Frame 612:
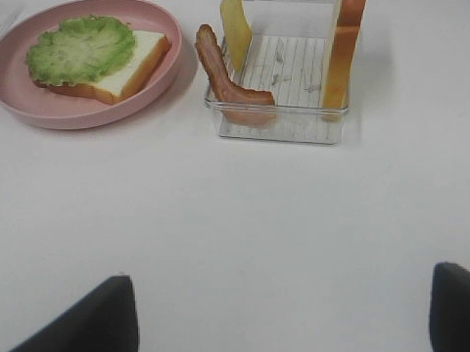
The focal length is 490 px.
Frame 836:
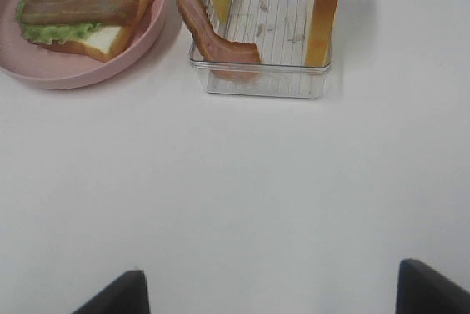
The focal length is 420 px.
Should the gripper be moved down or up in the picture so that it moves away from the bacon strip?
Down
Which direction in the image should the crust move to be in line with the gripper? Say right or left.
Right
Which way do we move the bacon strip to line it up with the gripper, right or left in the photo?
Right
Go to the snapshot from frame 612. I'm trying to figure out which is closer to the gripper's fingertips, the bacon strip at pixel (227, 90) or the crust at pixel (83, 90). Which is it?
The bacon strip
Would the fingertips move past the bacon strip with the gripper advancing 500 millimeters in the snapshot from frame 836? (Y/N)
Y
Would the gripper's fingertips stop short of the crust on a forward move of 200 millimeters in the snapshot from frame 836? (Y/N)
Y
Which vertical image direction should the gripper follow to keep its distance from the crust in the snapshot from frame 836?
Down
